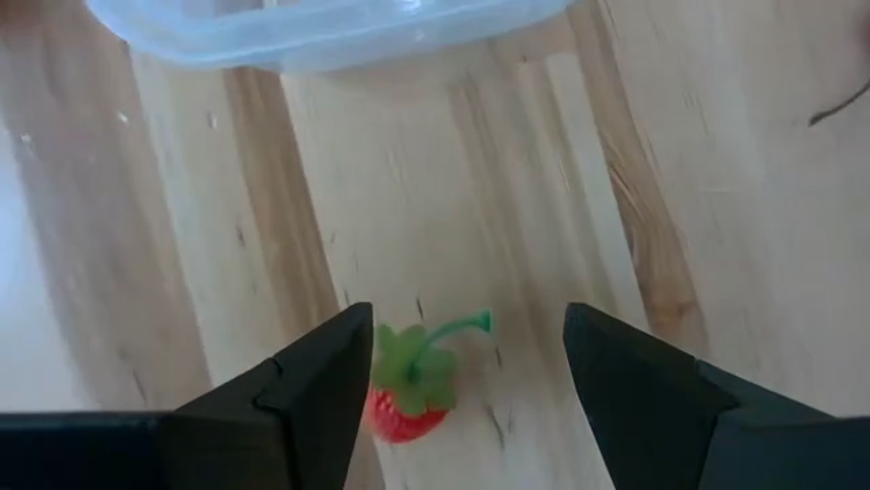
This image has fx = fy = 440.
Q1. For alignment with the loose strawberry at (407, 395), what lateral step should the arm take? Use centimetres. Just the number. Use signs: + is right.
A1. -2.0

Q2. vertical distance from gripper axis to the loose strawberry at (407, 395) (tool frame)? Use centimetres. Just the number. Count up as positive.
A2. -3.1

Q3. how much further forward from the jaw tips to the loose strawberry at (407, 395)
Use centimetres. Just the number.
A3. 1.3

